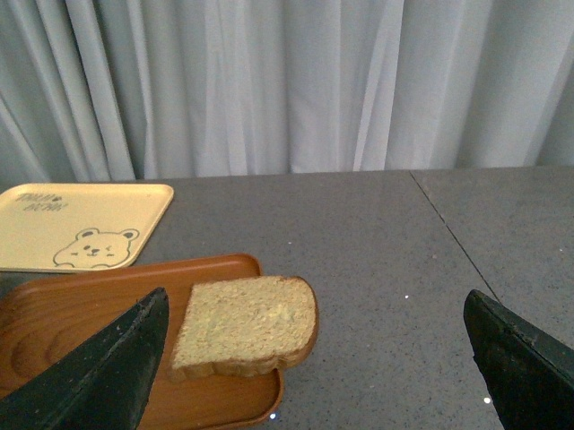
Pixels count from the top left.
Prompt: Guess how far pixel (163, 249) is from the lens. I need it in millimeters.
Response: It's about 509 millimeters away.

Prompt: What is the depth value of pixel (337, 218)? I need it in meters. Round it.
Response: About 0.57 meters from the camera.

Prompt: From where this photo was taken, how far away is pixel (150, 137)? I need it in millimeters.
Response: Depth: 644 millimeters.

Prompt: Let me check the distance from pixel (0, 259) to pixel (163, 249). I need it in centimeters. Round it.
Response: Roughly 22 centimeters in a straight line.

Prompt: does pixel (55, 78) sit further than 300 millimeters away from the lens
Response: yes

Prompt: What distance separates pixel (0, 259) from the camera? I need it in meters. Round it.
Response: It's about 0.49 meters away.

